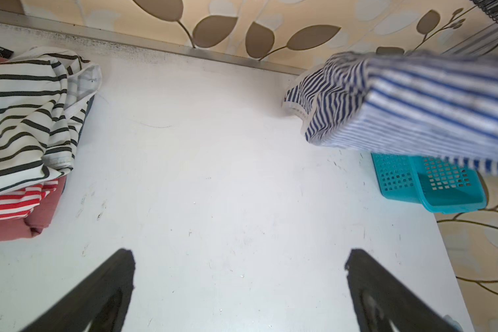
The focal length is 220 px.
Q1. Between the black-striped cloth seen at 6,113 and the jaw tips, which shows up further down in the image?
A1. The jaw tips are further down in the image.

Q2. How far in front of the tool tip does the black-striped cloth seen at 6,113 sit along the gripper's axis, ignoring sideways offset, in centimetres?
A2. The black-striped cloth seen at 6,113 is 17.4 cm ahead.

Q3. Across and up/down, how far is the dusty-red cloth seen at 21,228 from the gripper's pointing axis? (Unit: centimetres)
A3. Shift 24.4 cm to the left and 10.9 cm down.

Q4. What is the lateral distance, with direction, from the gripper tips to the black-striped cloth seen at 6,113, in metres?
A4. Looks like 0.269 m to the left.

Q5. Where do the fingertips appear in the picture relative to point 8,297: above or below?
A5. In the picture, the fingertips are above point 8,297.

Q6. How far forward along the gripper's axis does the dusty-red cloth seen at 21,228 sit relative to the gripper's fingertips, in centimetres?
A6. 11.3 cm ahead.

